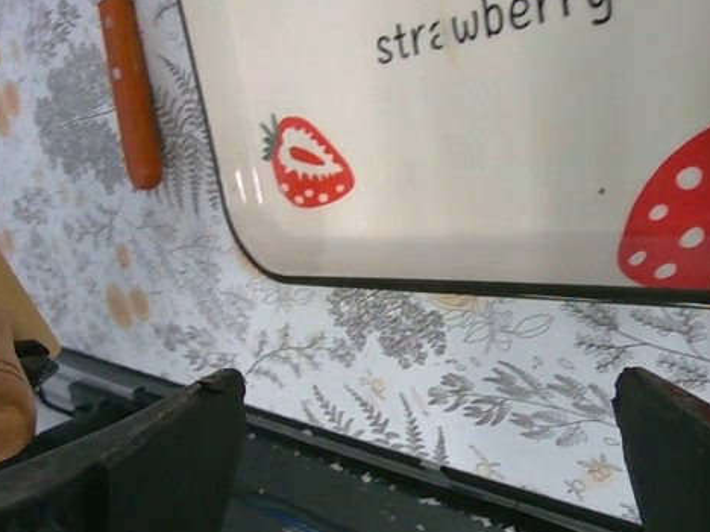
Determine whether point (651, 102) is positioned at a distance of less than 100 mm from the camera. nope
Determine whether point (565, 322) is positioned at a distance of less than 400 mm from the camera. yep
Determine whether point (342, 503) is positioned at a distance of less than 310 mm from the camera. nope
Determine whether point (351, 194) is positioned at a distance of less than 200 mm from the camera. nope
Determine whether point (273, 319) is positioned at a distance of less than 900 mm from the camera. yep
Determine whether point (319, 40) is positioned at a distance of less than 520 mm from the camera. yep
